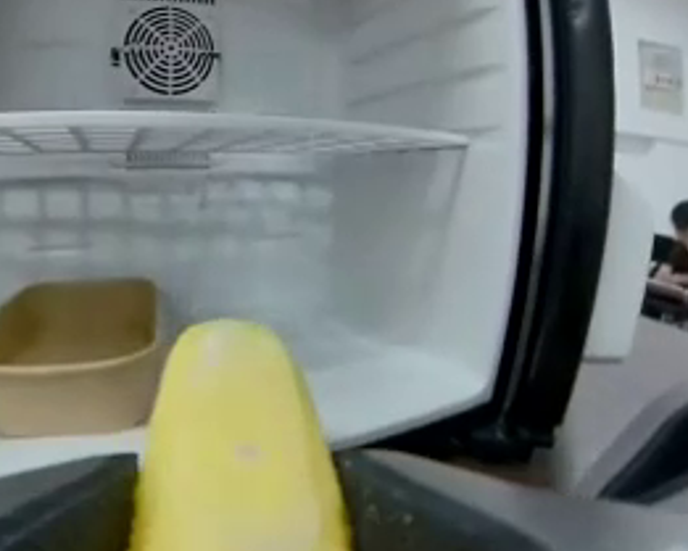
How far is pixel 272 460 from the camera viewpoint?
9.8 cm

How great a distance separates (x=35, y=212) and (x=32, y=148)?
0.074 m

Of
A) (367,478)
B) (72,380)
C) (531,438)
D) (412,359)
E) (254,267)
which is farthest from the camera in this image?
(254,267)

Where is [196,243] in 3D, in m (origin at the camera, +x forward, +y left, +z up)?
(0.352, 0.136, 0.030)

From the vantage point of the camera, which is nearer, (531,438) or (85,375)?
(85,375)

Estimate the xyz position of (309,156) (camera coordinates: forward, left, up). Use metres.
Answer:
(0.399, 0.032, 0.121)

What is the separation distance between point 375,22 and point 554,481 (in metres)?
0.401

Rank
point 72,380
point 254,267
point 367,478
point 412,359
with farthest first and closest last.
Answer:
point 254,267, point 412,359, point 72,380, point 367,478

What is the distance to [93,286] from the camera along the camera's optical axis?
28.7 centimetres

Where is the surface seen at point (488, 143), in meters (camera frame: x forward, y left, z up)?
(0.266, -0.100, 0.086)

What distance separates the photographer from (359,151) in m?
0.365

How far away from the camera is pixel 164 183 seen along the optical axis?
326mm

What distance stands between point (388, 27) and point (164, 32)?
199 mm

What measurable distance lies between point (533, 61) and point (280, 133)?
17.5cm

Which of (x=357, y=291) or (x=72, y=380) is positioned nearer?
(x=72, y=380)

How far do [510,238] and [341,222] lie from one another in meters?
0.189

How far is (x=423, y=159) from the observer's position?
12.39 inches

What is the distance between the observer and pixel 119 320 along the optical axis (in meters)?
0.297

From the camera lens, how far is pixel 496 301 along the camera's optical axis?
0.276 m

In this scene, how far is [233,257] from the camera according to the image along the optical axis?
0.375 meters

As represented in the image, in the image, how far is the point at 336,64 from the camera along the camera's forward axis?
1.277 ft

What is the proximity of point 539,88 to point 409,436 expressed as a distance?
0.782 ft

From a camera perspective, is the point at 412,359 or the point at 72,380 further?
the point at 412,359
